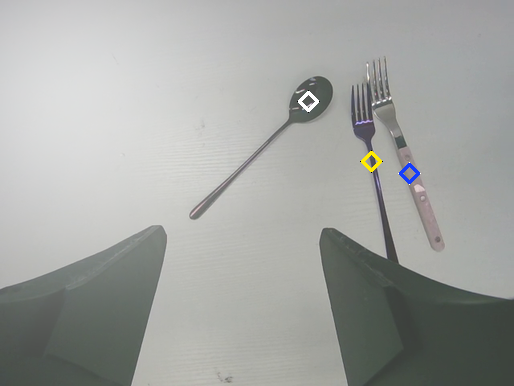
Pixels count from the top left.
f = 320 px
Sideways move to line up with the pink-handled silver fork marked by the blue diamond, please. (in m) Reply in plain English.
0.17 m right to line up with the pink-handled silver fork marked by the blue diamond.

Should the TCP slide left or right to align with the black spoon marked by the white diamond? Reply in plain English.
Right.

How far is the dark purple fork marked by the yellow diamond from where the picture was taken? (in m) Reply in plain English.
The camera is 0.34 m from the dark purple fork marked by the yellow diamond.

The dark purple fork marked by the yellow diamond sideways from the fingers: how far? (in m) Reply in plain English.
Best guess: 0.13 m right.

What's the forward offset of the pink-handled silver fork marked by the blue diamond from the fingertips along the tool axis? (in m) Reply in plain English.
0.15 m or so.

